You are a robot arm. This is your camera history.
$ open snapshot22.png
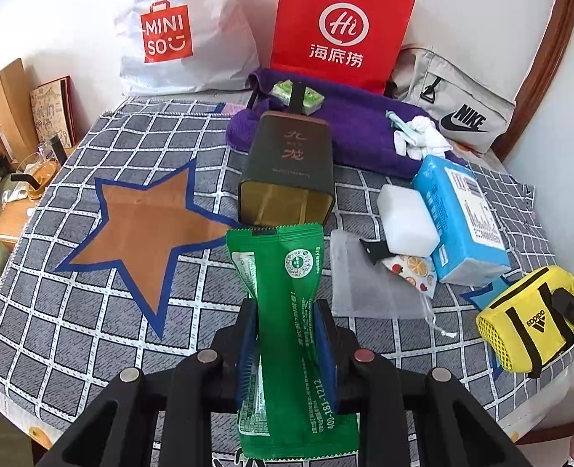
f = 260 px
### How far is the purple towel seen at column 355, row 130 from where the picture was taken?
38.0 cm

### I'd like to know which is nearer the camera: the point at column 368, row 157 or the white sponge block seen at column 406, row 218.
The white sponge block seen at column 406, row 218

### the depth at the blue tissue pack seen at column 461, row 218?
22.7 cm

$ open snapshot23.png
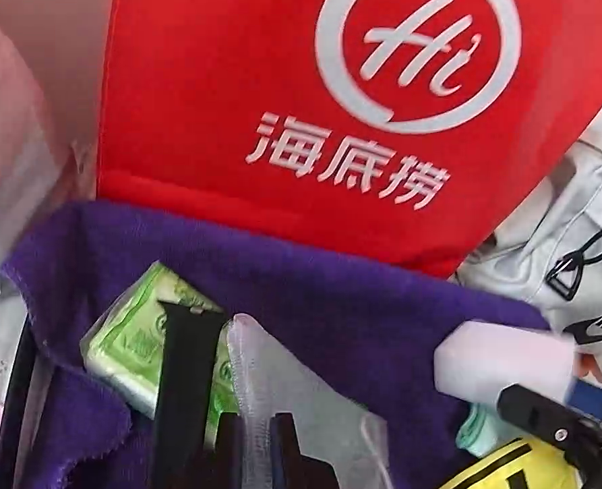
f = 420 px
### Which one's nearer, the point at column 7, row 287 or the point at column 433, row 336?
The point at column 7, row 287

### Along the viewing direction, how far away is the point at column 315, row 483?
8.1 cm

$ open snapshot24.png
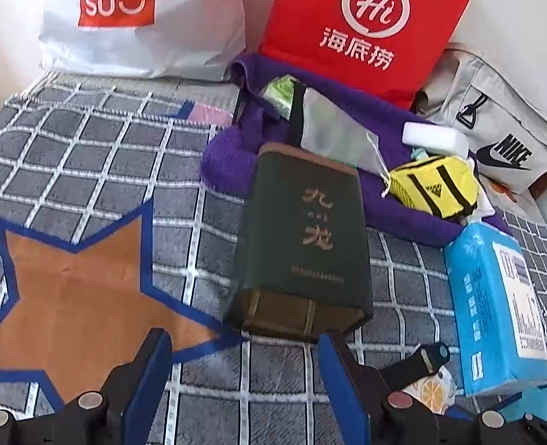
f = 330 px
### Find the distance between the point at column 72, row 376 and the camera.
15.1 cm

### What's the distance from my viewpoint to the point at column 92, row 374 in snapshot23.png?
14.3 cm

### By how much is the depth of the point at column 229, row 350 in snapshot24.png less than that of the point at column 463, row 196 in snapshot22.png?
5.4 cm

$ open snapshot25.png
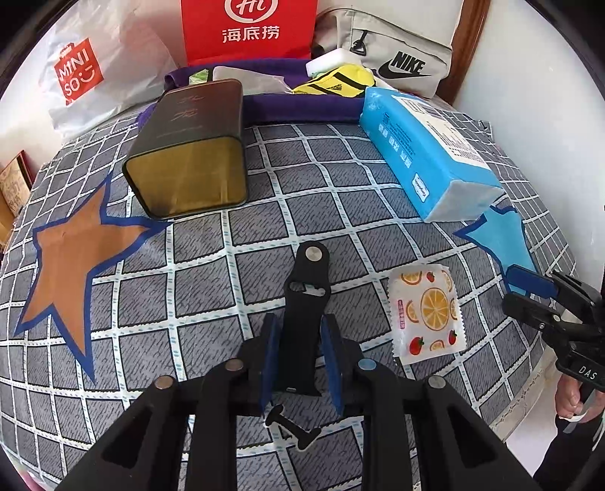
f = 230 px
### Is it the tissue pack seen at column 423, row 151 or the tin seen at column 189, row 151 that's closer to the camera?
The tin

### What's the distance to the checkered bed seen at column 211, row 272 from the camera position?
13.6 cm

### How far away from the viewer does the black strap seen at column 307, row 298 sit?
13.2 cm

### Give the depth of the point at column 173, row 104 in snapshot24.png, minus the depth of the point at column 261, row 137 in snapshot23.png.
15.5 cm

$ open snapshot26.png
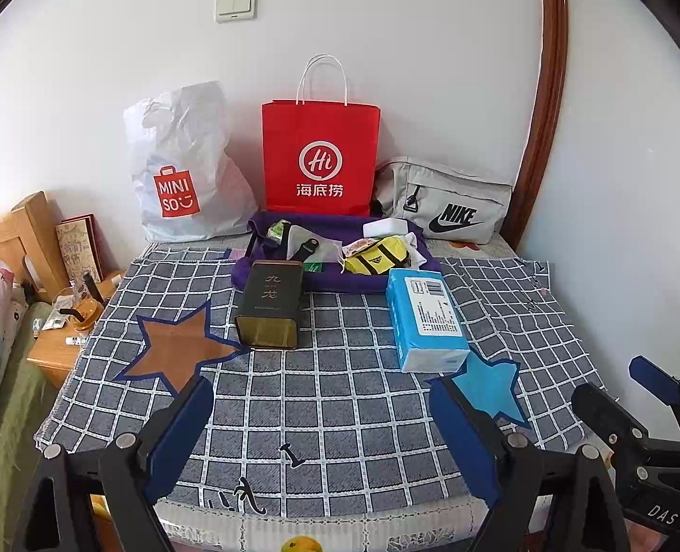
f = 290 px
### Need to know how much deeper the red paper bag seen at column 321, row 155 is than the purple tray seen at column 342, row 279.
8.5 cm

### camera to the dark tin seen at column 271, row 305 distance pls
36.0 cm

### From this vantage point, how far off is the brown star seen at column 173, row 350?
35.1 cm

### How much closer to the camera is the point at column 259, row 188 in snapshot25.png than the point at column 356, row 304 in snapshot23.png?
5.9 cm

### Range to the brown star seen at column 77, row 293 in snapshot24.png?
18.2 cm

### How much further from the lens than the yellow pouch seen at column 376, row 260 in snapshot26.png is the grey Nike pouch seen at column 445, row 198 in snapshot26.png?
9.2 cm

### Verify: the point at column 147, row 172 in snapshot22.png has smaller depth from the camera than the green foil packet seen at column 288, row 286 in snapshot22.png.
No

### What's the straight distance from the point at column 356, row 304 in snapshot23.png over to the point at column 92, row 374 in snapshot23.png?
14.6 cm

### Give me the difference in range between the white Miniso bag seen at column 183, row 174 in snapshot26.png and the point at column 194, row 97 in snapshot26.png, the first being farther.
7.2 cm

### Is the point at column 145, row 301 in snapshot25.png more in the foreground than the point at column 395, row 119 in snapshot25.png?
Yes

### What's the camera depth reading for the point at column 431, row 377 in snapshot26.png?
37.0 cm

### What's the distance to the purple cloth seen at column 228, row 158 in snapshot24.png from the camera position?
25.6 cm

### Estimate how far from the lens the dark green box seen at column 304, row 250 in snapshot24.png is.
18.4 cm

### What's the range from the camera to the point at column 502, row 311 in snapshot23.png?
26.8 cm

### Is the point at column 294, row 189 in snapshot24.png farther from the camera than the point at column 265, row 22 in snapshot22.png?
No

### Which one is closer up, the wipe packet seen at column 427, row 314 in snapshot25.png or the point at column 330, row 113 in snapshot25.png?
The wipe packet seen at column 427, row 314 in snapshot25.png

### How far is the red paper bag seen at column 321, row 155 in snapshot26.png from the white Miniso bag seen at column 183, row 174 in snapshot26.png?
26.7 cm

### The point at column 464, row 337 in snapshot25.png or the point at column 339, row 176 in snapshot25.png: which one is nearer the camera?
The point at column 464, row 337 in snapshot25.png

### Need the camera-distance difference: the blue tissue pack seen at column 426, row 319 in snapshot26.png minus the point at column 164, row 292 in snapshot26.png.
-7.1 cm

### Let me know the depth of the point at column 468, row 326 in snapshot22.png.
21.7 cm

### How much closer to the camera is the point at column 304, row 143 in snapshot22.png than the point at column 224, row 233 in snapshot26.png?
32.8 cm

